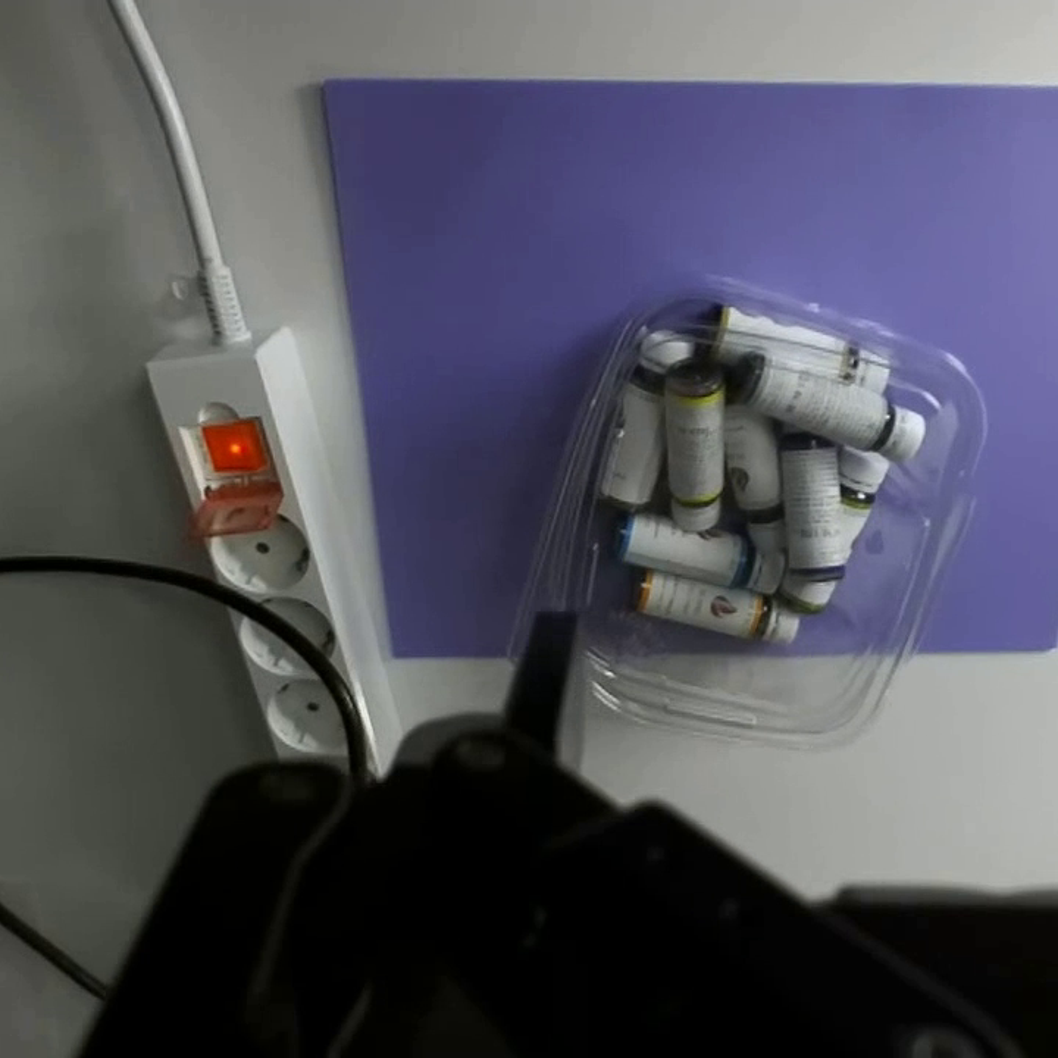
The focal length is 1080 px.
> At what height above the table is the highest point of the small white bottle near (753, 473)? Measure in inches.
1.2
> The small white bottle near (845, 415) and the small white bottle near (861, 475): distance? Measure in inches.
1.7
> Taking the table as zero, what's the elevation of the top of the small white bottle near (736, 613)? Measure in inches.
1.0
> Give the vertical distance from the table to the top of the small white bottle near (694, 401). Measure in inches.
2.0
